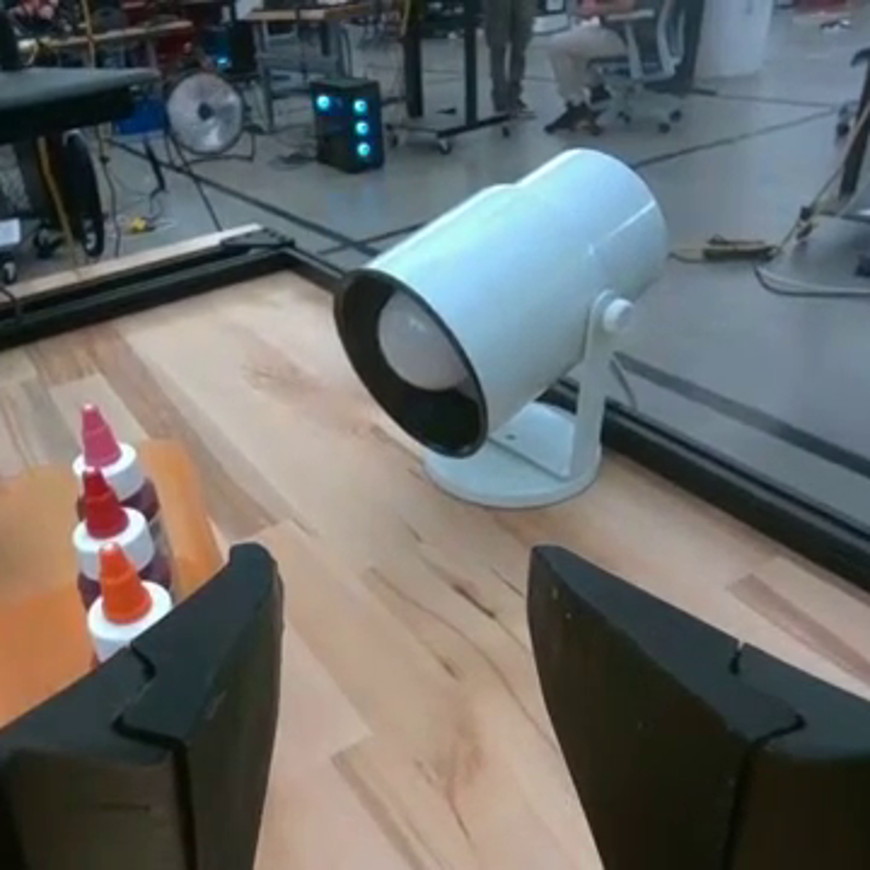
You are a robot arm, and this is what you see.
Q: I'd like to know the width of the big white cylinder at (508, 315).
A) 239 mm
B) 343 mm
C) 116 mm
D) 167 mm
A: D
